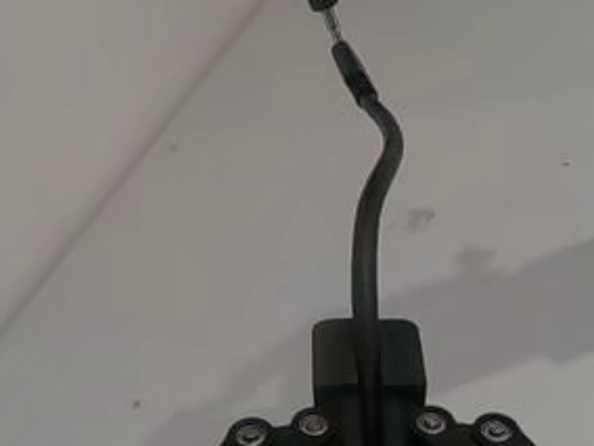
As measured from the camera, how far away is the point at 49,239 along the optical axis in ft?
2.27

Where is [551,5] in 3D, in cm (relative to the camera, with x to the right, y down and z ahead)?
(20.1, -17.1, 64.9)

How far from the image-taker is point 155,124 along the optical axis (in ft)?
2.67

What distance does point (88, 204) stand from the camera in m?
0.74

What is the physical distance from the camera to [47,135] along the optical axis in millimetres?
713

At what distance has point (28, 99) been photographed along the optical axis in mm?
698

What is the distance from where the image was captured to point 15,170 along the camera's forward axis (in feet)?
2.22

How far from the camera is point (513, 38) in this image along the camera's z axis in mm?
639

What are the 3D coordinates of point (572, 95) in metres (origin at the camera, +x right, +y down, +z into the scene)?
(0.186, -0.086, 0.551)

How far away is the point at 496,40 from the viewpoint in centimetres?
64.8

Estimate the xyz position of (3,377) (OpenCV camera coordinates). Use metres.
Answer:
(-0.212, 0.112, 0.602)

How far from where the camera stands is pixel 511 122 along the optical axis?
0.56 meters
